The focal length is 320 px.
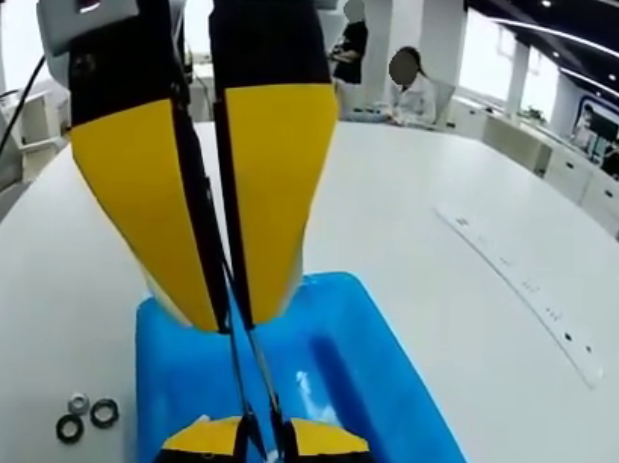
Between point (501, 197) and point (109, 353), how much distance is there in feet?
1.998

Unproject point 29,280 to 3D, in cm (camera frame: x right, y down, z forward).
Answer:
(-25.2, 3.5, 20.6)

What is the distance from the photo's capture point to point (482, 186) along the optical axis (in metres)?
0.536

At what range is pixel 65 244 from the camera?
25.6cm

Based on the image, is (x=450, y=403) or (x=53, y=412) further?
(x=450, y=403)

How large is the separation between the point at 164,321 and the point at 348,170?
1.266 ft

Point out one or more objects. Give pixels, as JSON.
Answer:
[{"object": "tweezers", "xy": [262, 363]}]

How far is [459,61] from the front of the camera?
3717mm

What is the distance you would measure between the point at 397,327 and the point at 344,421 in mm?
89

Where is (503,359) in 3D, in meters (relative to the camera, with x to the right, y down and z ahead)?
(0.156, 0.092, 0.204)

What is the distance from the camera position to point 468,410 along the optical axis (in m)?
0.165

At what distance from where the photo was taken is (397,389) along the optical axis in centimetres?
13.5

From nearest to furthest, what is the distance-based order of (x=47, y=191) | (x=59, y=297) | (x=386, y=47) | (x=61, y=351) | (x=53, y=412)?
(x=53, y=412) → (x=61, y=351) → (x=59, y=297) → (x=47, y=191) → (x=386, y=47)

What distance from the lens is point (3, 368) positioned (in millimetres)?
130

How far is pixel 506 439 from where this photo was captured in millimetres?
146

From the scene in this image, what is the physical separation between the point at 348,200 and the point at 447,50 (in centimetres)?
447.3

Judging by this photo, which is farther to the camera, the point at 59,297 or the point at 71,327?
the point at 59,297

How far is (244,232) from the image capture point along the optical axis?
0.193ft
